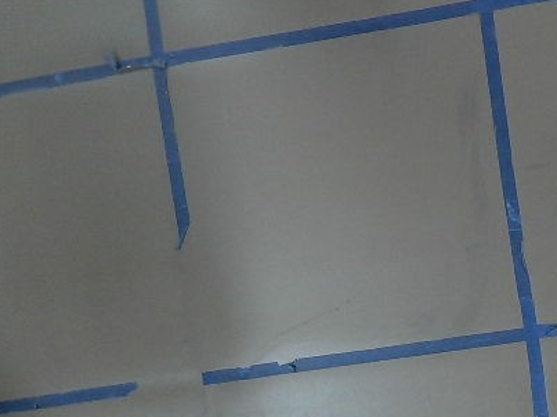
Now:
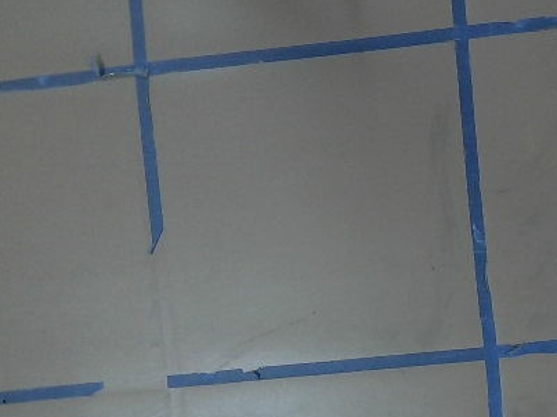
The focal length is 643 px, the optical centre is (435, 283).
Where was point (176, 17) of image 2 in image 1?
[191, 5]
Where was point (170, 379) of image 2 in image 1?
[205, 375]
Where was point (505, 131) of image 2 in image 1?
[535, 104]
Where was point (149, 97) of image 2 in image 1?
[169, 89]
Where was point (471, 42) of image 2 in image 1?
[496, 13]
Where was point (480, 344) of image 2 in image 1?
[520, 325]
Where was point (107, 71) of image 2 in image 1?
[123, 64]
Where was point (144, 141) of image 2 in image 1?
[165, 134]
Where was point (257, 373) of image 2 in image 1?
[293, 365]
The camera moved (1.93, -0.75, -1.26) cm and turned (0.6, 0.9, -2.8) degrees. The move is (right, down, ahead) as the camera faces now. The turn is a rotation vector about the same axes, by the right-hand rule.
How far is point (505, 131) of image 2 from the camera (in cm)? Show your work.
Match in image 1: (535, 104)
Lens distortion: small
With the camera's turn undone = (535, 104) rotated by (-0.6, -0.9, 2.8) degrees = (533, 116)
Disparity in x = 533 - 505 = 28 px
Pixels from centre = 533 - 435 = 98 px
Depth = (focal length * move right - pixels from centre * move ahead) / disparity = (643 * 1.93 - 98 * (-1.26)) / 28 = (1240.99 - (-123.48)) / 28 = 1364.47 / 28 = 48.7 cm
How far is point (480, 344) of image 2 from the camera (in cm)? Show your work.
Match in image 1: (520, 325)
Lens distortion: small
With the camera's turn undone = (520, 325) rotated by (-0.6, -0.9, 2.8) degrees = (507, 336)
Disparity in x = 507 - 480 = 27 px
Pixels from centre = 507 - 435 = 72 px
Depth = (focal length * move right - pixels from centre * move ahead) / disparity = (643 * 1.93 - 72 * (-1.26)) / 27 = (1240.99 - (-90.72)) / 27 = 1331.71 / 27 = 49.3 cm
